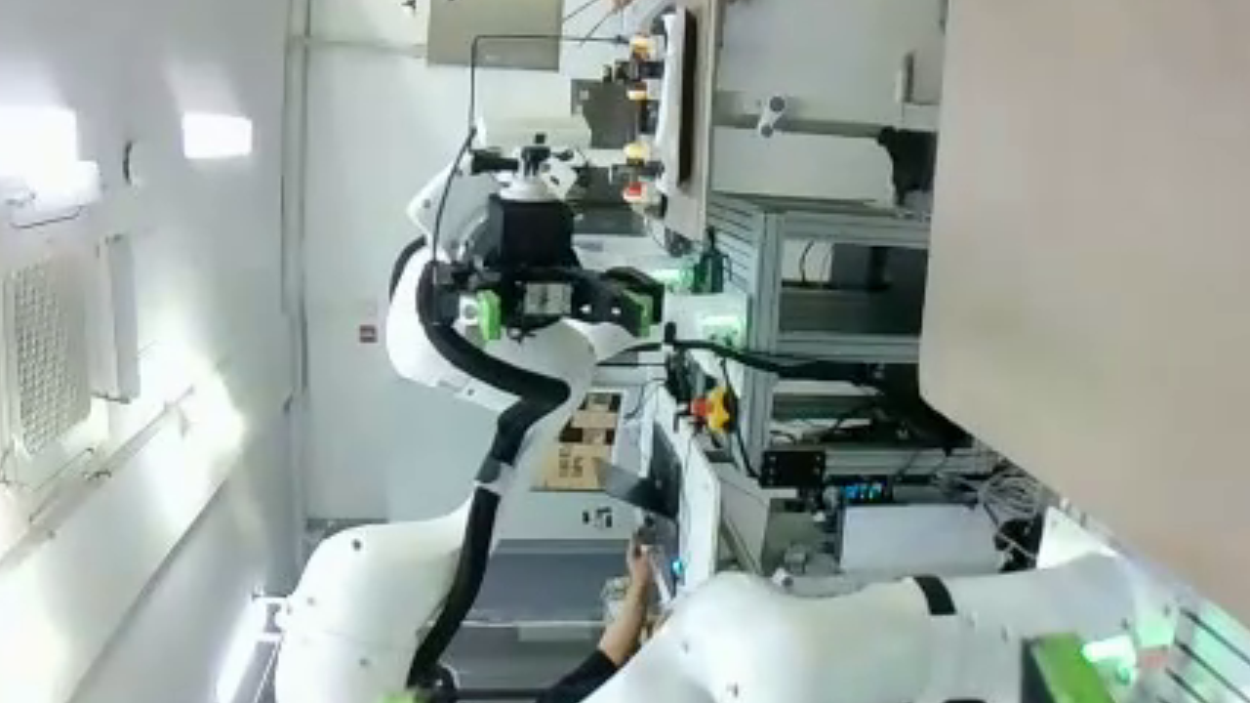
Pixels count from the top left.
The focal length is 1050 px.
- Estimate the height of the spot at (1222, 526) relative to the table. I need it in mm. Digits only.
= 0
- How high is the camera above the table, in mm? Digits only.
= 424
